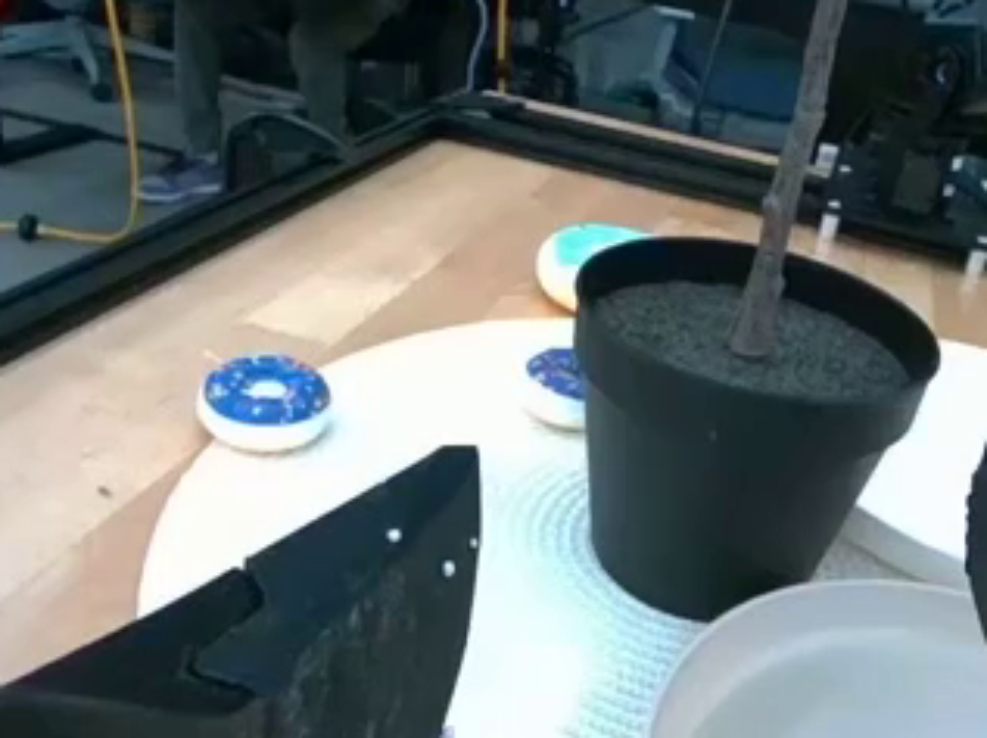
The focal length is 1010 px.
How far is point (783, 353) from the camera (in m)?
0.344
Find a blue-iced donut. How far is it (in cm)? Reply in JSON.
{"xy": [266, 397], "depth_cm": 38.8}
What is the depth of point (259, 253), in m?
0.553
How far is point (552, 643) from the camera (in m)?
0.320
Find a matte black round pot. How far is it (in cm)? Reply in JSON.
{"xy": [730, 465], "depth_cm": 30.1}
